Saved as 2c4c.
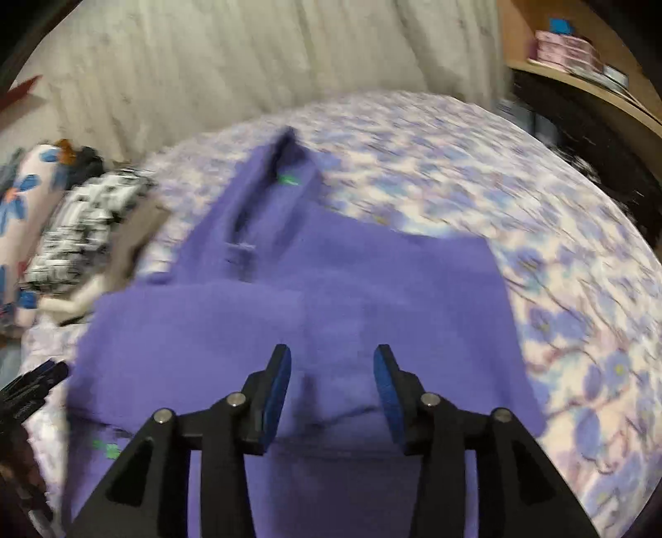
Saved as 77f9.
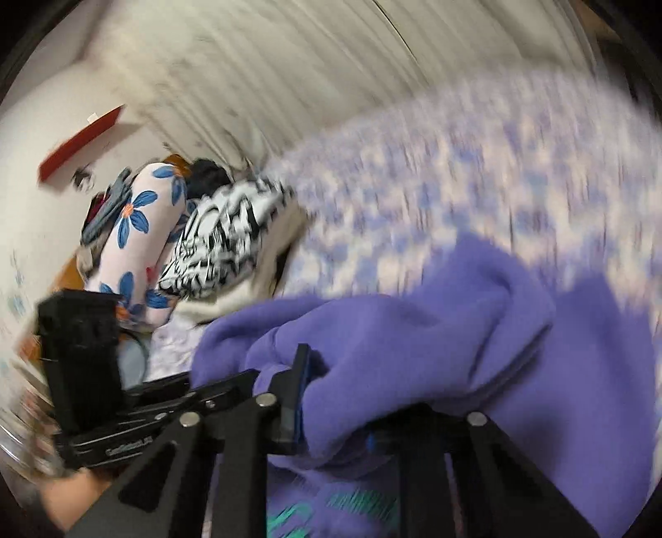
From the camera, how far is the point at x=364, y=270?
34.8 cm.
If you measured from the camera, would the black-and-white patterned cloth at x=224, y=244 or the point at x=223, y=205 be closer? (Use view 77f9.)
The black-and-white patterned cloth at x=224, y=244.
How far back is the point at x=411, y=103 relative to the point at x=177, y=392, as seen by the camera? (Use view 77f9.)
57.3 cm.
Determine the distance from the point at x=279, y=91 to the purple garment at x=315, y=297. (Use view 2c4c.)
114.4 cm.
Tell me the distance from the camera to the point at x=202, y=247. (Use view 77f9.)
46.8 cm.
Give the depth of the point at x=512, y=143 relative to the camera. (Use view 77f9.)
31.4 cm.
